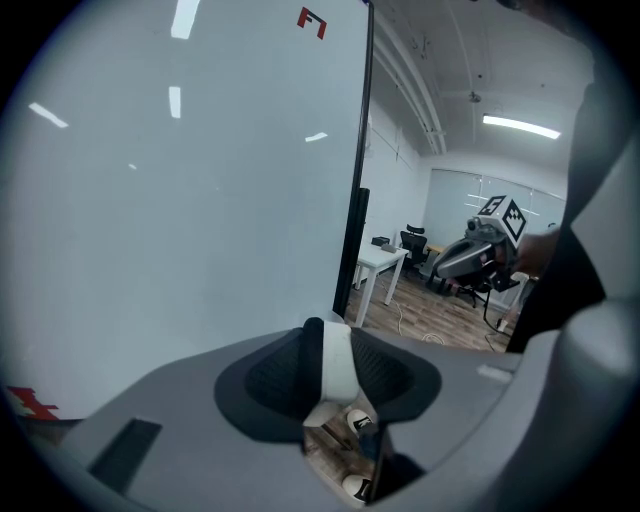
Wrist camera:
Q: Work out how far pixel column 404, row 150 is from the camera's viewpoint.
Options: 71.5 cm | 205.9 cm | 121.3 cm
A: 205.9 cm
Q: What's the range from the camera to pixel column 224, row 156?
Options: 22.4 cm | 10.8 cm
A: 10.8 cm
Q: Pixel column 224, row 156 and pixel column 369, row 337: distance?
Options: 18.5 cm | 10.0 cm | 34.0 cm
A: 18.5 cm
